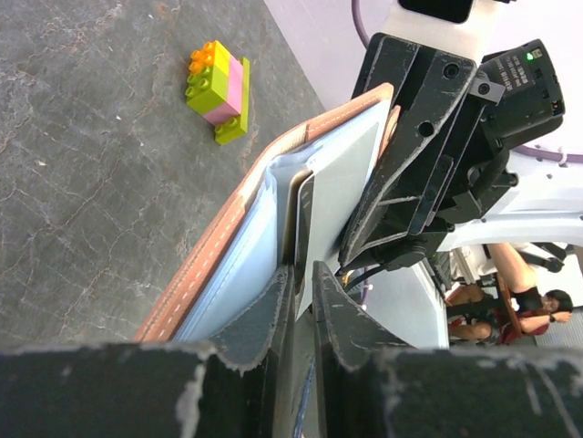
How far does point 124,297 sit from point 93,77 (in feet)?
0.506

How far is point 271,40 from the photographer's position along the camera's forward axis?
560mm

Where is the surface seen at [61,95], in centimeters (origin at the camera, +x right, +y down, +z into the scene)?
(-14.5, -7.8, 25.3)

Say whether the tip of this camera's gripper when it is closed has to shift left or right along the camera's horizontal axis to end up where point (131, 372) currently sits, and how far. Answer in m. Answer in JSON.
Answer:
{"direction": "left", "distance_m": 0.018}

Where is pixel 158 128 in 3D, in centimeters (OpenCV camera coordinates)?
(-10.5, -7.2, 31.6)

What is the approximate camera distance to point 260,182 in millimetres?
123

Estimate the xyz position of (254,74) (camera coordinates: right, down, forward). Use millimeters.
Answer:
(-45, -177, 485)

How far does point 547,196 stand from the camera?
35.7 cm

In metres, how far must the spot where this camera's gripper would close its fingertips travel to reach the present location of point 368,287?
0.439

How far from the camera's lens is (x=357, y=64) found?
2.093 feet

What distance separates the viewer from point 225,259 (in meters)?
0.113

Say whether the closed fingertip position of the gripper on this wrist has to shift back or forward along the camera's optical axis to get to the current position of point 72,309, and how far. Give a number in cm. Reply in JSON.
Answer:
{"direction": "forward", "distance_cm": 7.1}

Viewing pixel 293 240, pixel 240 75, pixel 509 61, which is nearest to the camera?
pixel 293 240

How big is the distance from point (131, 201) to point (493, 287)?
12.325 feet

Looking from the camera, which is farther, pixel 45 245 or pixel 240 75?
pixel 240 75

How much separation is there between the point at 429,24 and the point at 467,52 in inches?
1.02

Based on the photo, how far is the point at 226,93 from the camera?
0.357 m

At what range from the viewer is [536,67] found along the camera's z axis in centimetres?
25.1

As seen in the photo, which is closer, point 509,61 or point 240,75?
point 509,61

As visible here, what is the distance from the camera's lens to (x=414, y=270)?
838 mm

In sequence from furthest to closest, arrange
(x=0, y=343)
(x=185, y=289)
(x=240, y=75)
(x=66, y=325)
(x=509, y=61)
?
(x=240, y=75), (x=509, y=61), (x=66, y=325), (x=0, y=343), (x=185, y=289)

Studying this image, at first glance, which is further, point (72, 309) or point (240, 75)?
point (240, 75)

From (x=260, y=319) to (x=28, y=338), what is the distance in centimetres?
16.7

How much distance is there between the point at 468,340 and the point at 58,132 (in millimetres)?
3849

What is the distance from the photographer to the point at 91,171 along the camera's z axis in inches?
10.06

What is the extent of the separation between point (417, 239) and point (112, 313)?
29.7cm

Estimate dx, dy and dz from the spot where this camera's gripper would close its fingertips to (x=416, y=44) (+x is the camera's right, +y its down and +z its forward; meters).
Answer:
(0.061, -0.111, 0.054)
